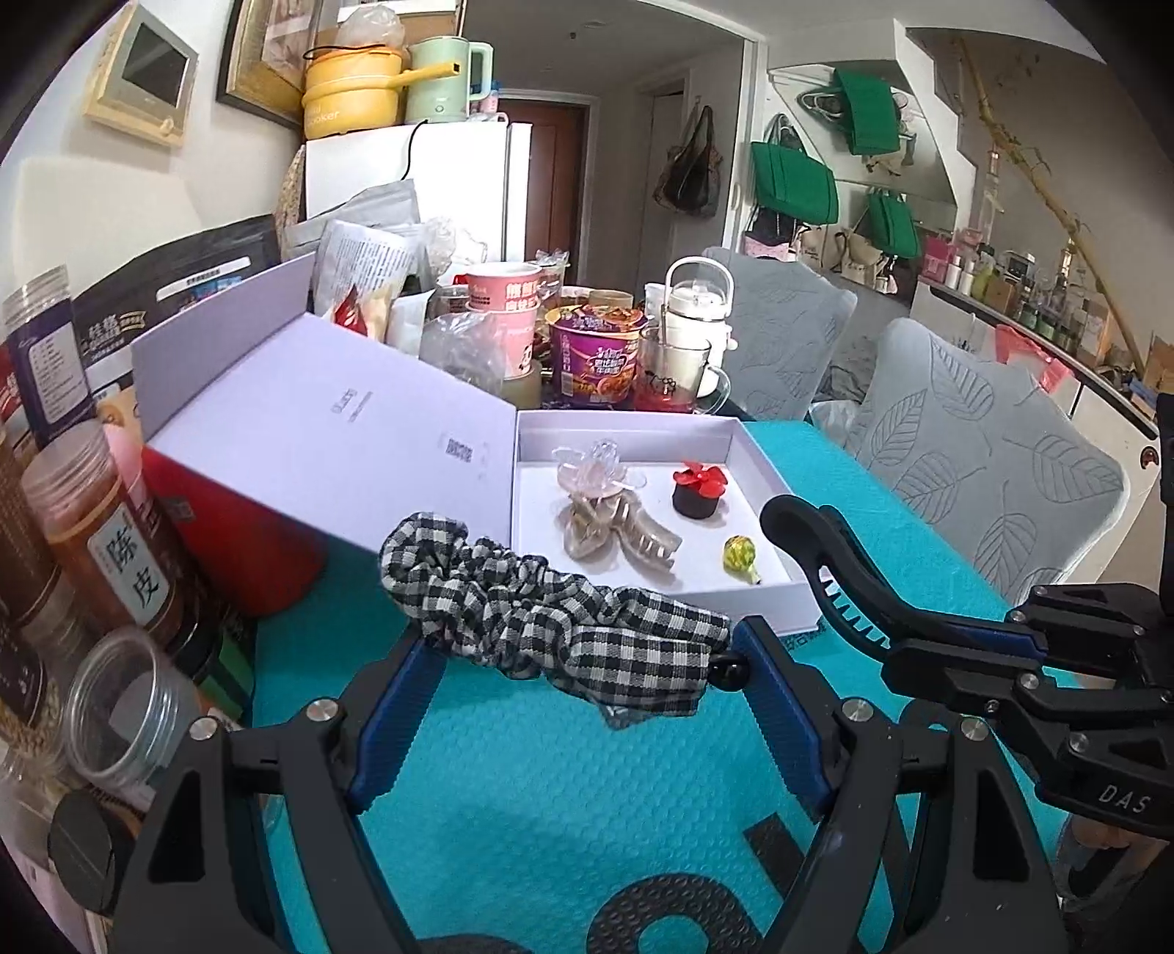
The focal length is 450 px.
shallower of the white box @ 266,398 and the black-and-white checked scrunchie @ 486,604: black-and-white checked scrunchie
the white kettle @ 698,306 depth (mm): 533
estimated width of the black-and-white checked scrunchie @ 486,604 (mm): 27
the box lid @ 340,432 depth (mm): 244
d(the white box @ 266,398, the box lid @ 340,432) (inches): 2.2
